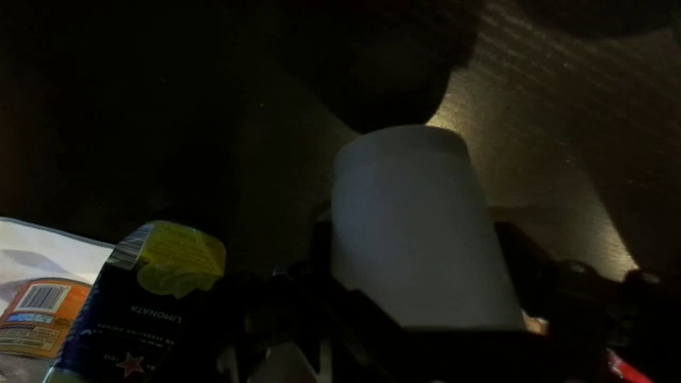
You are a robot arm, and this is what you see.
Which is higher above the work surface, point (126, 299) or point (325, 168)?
point (126, 299)
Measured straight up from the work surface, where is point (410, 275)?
4.0 inches
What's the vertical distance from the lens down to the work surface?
6.9 inches
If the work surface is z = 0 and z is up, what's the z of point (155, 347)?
3.4 inches
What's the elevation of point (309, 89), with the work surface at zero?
0.0 inches
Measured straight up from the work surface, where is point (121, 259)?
1.5 inches
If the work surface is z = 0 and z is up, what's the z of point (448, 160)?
2.2 inches
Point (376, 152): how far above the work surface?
2.1 inches
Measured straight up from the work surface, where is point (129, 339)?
3.3 inches
